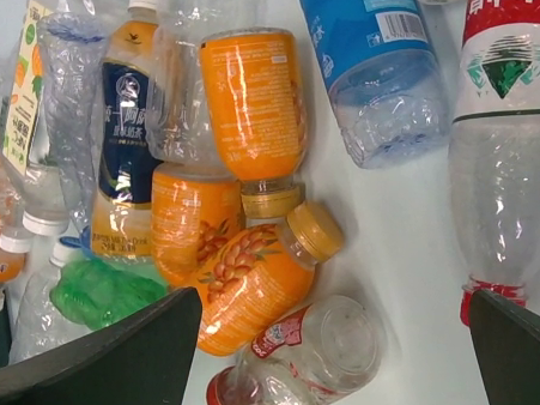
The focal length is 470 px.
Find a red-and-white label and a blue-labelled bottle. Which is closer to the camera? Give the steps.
Red-and-white label: at (538, 4), depth ~ 19.2 cm
Blue-labelled bottle: at (375, 55), depth ~ 23.7 cm
Compare the depths: 19.2 < 23.7
Closer to the camera: red-and-white label
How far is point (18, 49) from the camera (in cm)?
39.9
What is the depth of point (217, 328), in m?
0.301
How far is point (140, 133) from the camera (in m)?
0.364
